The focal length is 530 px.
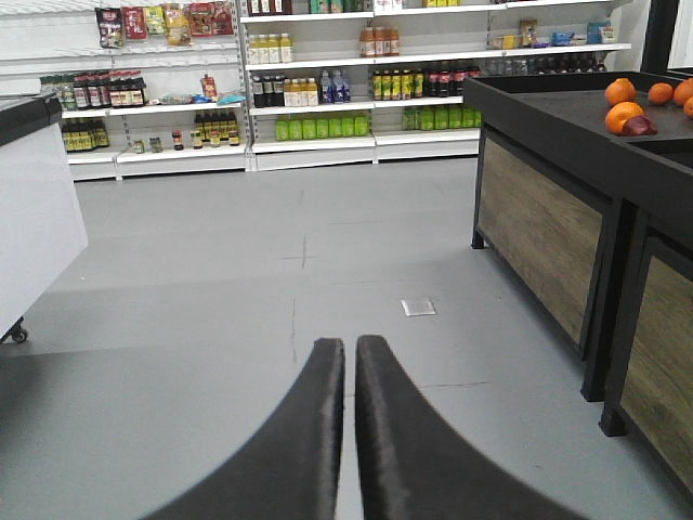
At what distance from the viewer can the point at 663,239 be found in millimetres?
1110

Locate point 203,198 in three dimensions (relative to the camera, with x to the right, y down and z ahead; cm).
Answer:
(-89.2, -27.8, 338.9)

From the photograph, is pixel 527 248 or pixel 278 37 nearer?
pixel 527 248

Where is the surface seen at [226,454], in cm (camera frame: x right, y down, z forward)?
(-30.4, 54.8, 139.5)

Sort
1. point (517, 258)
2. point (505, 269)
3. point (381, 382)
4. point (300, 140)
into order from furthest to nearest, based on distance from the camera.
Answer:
point (300, 140)
point (505, 269)
point (517, 258)
point (381, 382)

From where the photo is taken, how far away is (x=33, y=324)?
2050 mm

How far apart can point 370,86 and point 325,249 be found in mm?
2014

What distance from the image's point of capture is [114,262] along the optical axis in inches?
100.09

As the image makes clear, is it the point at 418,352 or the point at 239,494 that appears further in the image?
the point at 418,352

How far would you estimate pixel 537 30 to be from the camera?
408.5 cm

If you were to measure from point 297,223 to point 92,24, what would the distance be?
2.318 metres

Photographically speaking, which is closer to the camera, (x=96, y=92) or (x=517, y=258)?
(x=517, y=258)

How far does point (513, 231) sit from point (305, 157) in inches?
87.75

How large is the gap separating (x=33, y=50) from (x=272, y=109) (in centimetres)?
177.8

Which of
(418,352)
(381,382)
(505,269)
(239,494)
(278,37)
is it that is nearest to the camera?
(239,494)

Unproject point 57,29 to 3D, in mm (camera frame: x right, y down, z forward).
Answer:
(-2041, -1522, 3853)

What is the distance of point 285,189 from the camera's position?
3.498 m

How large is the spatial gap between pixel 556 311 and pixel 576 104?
810 mm

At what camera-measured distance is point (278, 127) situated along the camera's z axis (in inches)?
157.77

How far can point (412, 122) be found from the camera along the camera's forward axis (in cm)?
414.9

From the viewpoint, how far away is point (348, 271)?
2.345m

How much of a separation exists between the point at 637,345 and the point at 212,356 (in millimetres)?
1256

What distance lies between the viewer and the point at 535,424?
56.22 inches
